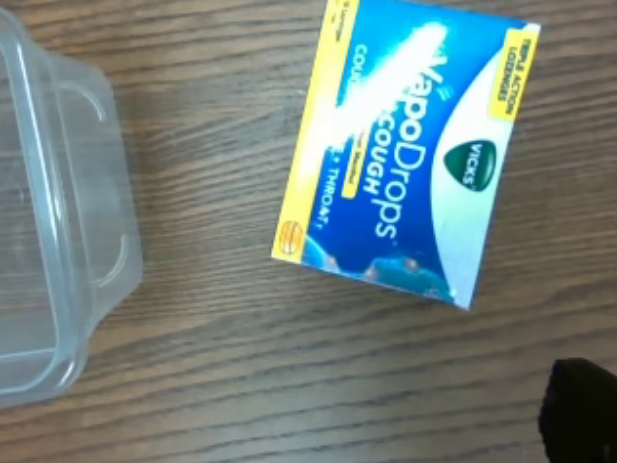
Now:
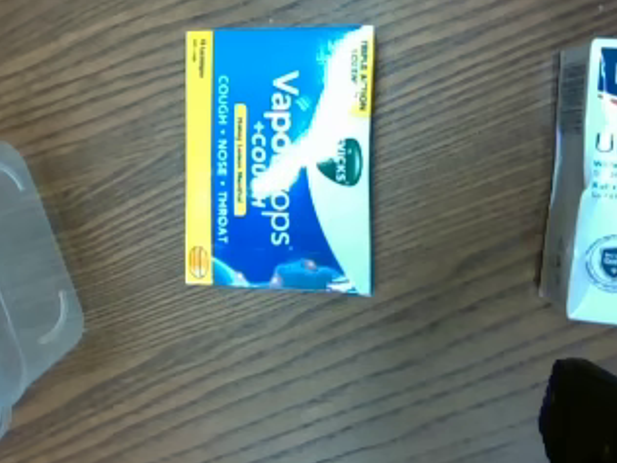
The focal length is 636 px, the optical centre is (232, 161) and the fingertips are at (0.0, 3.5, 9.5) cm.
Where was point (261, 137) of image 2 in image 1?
[390, 119]
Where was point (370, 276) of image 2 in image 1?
[473, 289]
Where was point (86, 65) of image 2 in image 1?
[200, 1]
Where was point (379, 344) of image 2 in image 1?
[454, 359]
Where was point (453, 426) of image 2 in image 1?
[512, 457]
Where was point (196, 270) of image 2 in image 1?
[285, 245]
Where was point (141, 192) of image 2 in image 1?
[232, 149]
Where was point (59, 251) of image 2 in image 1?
[131, 193]
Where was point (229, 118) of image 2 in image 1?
[358, 91]
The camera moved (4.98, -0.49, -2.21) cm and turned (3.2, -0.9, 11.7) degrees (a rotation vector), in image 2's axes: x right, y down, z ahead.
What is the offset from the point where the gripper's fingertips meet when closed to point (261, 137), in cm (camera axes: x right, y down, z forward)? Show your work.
Same point in image 1: (390, 119)
Lens distortion: small
Without the rotation = (390, 119) rotated by (-3.2, 0.9, -11.7) degrees = (392, 122)
Shift in x = 392 - 261 = 131 px
Pixels from centre = 392 - 232 = 160 px
Depth = (focal length * move right - pixels from centre * move ahead) / shift = (636 * 4.98 - 160 * (-2.21)) / 131 = (3167.28 - (-353.6)) / 131 = 3520.88 / 131 = 26.9 cm
Right of the camera = (x - centre x) * depth / focal length = (261 - 232) * 26.9 / 636 = 1.2 cm
Down from the camera = (y - centre y) * depth / focal length = (137 - 161) * 26.9 / 636 = -1.0 cm
Offset = (right, down, depth) - fingertips = (1.2, -1.0, 26.9) - (0.0, 3.5, 9.5) = (1.2, -4.5, 17.4) cm
Would closing now pinch that exact spot? no
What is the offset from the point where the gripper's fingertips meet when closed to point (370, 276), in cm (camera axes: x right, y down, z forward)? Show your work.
Same point in image 1: (473, 289)
Lens distortion: small
Without the rotation = (473, 289) rotated by (-3.2, 0.9, -11.7) degrees = (512, 273)
Shift in x = 512 - 370 = 142 px
Pixels from centre = 512 - 232 = 280 px
Depth = (focal length * move right - pixels from centre * move ahead) / shift = (636 * 4.98 - 280 * (-2.21)) / 142 = (3167.28 - (-618.8)) / 142 = 3786.08 / 142 = 26.7 cm
Right of the camera = (x - centre x) * depth / focal length = (370 - 232) * 26.7 / 636 = 5.8 cm
Down from the camera = (y - centre y) * depth / focal length = (276 - 161) * 26.7 / 636 = 4.8 cm
Offset = (right, down, depth) - fingertips = (5.8, 4.8, 26.7) - (0.0, 3.5, 9.5) = (5.8, 1.3, 17.2) cm
Would closing now pinch that exact spot? no
